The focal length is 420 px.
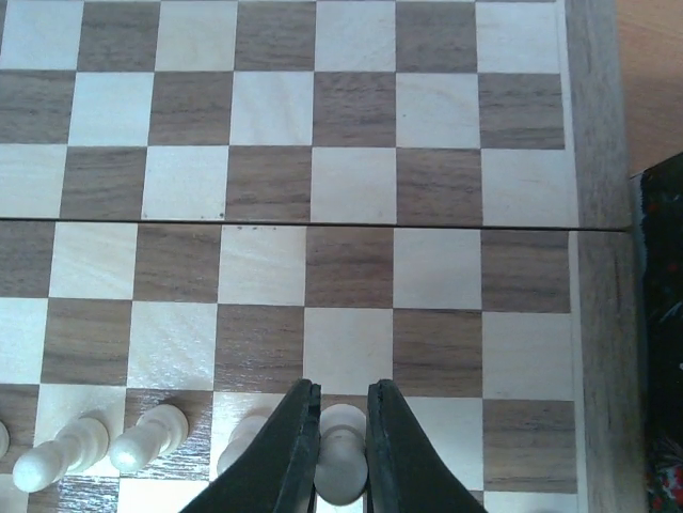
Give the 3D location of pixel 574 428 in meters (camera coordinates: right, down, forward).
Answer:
(0.078, 0.058, 0.138)

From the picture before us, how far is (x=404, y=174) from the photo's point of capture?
15.0 cm

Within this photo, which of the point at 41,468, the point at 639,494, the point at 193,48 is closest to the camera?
the point at 41,468

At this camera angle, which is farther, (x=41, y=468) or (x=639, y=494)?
(x=639, y=494)

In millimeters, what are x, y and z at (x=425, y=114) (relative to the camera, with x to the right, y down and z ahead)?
(31, -51, 153)

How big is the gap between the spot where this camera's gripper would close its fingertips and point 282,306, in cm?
5.6

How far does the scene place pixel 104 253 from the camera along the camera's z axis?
149 mm

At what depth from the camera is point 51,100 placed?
157 mm

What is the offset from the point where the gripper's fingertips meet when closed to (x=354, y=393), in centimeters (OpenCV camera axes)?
(0.3, 1.4, 4.6)

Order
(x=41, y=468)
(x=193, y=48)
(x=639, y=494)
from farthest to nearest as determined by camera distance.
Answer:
(x=193, y=48) > (x=639, y=494) > (x=41, y=468)

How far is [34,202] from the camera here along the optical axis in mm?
152

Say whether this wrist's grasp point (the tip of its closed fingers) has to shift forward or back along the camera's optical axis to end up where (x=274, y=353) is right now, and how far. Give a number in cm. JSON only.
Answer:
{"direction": "forward", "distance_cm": 4.8}

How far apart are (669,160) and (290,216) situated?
0.445 feet

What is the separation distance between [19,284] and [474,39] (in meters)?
0.190

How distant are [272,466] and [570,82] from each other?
0.536 feet

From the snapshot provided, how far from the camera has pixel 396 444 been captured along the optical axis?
63 mm

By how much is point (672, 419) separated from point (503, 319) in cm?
6.2

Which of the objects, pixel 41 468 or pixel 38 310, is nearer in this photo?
pixel 41 468

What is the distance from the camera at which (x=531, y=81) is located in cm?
15.4

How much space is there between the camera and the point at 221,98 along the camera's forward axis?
0.510ft

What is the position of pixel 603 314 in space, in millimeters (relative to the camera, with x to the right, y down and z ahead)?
(90, 21, 142)

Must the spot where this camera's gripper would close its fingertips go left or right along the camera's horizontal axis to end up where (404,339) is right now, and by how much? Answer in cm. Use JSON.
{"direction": "right", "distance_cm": 2.0}

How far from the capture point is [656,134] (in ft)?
0.574

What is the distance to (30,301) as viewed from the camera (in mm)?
147

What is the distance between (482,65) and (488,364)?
0.357ft

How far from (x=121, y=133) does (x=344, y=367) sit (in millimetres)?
119
